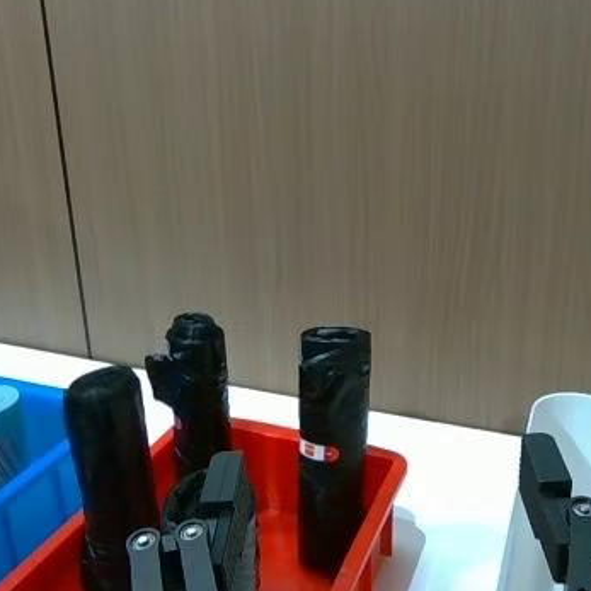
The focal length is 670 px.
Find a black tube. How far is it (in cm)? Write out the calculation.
Position in the image: (334, 355)
Endpoints: (300, 450), (363, 450)
Apparent span = 363 − 300 = 63 px
Physical span ≈ 4.1 cm
Depth = focal length × physical span / apparent span = 670 × 4.1 / 63 = 43.6 cm
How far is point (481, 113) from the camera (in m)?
0.541
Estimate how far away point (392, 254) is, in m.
0.601
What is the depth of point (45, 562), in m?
0.369
